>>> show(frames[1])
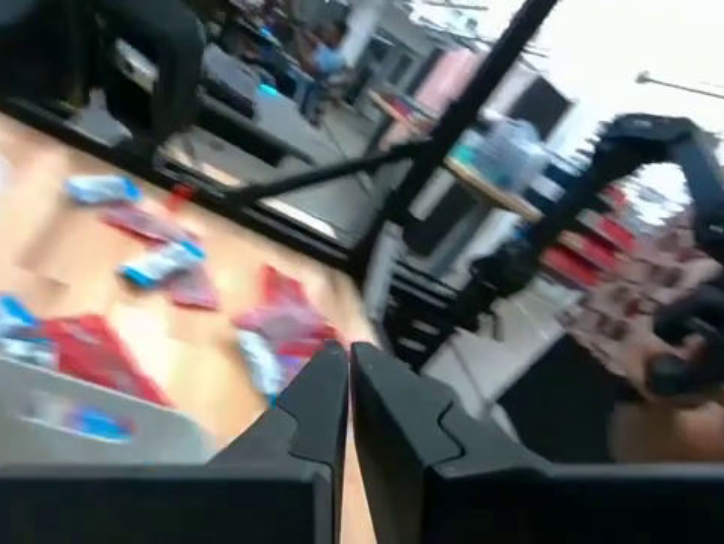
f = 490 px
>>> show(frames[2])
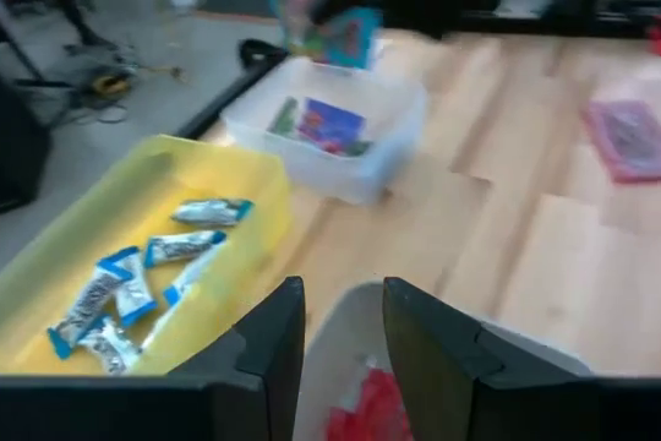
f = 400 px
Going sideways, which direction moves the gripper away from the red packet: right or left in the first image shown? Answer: Right
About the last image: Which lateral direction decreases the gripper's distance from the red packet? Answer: Right
